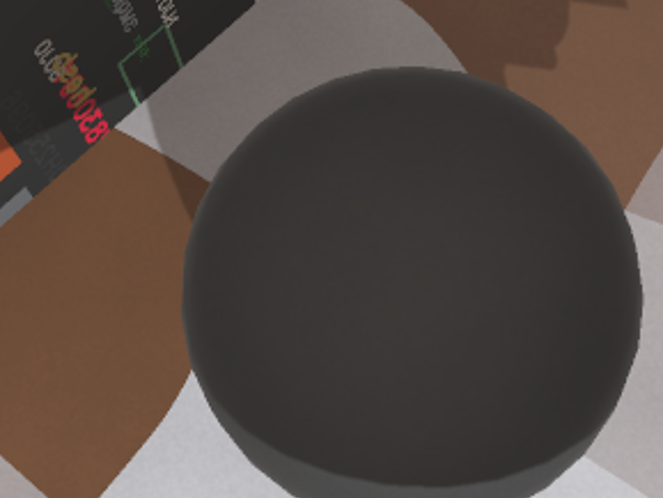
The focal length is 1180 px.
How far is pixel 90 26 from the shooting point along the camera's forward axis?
0.567 ft

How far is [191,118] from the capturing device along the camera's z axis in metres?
0.196

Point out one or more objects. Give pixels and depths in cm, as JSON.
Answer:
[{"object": "ball", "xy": [411, 297], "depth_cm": 12.1}]

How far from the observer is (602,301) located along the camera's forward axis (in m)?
0.129

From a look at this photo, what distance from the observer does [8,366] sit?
0.181 meters

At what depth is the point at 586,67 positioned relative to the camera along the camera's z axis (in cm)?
19.3

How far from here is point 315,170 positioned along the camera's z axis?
12.8 centimetres
